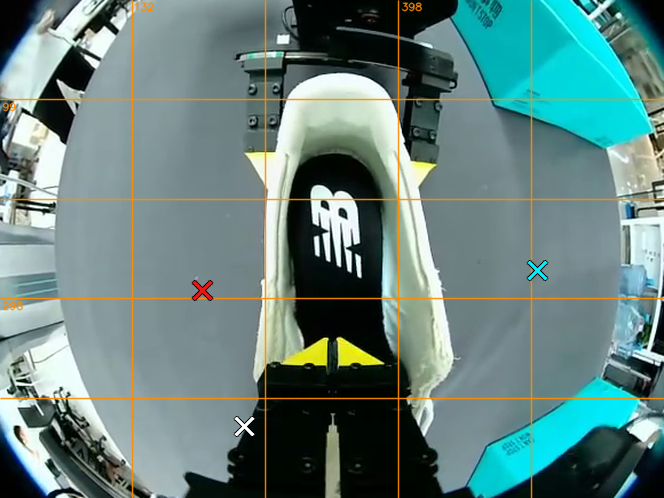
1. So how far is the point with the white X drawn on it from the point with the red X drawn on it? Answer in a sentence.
The vector from the point with the white X drawn on it to the point with the red X drawn on it has a length of 15.1 centimetres.
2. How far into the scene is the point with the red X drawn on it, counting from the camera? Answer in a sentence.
In camera coordinates, the point with the red X drawn on it has a depth of 18.8 centimetres.
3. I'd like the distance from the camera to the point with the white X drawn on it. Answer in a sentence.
The distance from the camera to the point with the white X drawn on it is 18.9 centimetres.
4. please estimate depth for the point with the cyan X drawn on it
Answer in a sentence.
The point with the cyan X drawn on it has a depth from the camera of 18.2 centimetres.
